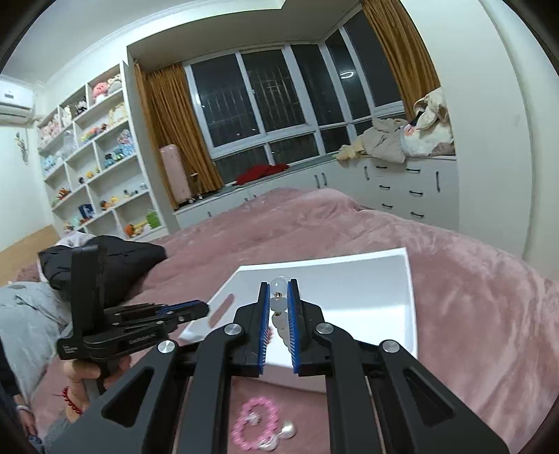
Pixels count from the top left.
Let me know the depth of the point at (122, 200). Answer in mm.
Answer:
Its depth is about 1302 mm.
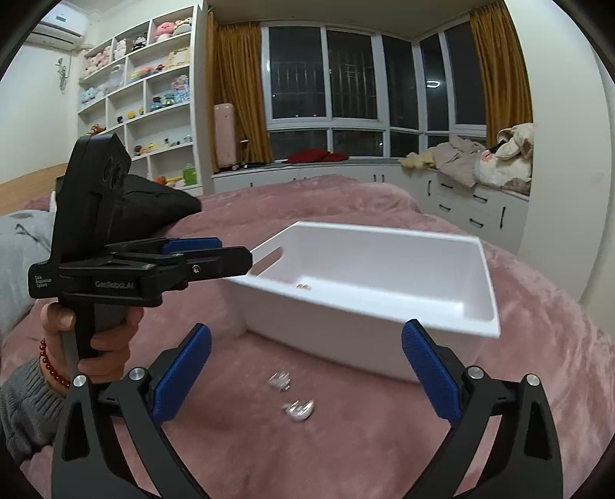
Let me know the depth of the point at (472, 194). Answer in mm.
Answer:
Its depth is about 1242 mm.
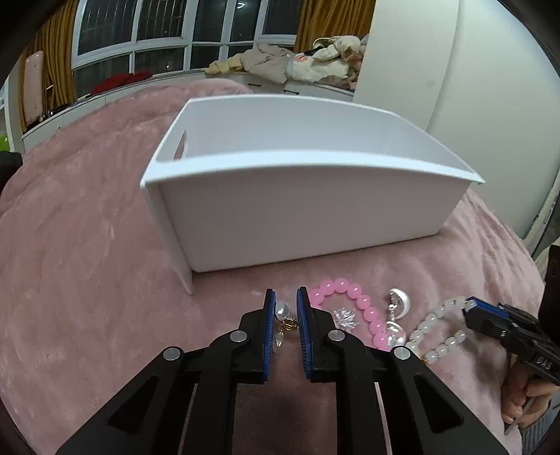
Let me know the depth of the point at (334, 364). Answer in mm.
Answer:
Its depth is about 67 mm.
